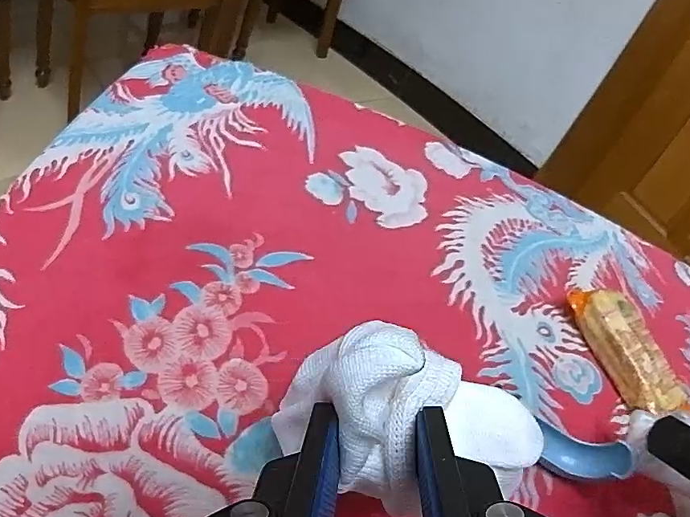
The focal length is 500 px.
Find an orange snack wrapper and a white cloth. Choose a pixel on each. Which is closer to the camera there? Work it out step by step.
Orange snack wrapper: at (610, 319), depth ~ 26.6 cm
White cloth: at (377, 373), depth ~ 12.4 cm
Compare the depths: 12.4 < 26.6
Answer: white cloth
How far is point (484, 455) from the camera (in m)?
0.132
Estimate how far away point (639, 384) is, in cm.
24.8
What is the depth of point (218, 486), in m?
0.147
